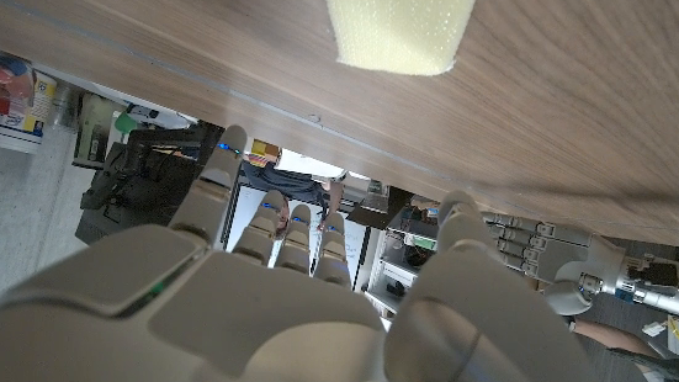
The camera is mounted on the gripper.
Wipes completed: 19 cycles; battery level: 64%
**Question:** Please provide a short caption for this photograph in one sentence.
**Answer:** A robotic hand reaches towards a wooden surface in a cluttered workspace.

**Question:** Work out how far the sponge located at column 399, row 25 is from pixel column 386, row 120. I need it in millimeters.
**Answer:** Approximately 174 millimeters.

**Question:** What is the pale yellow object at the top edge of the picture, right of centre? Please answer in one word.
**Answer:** Sponge

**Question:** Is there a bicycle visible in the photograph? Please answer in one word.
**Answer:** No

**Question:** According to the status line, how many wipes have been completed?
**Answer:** 19 cycles

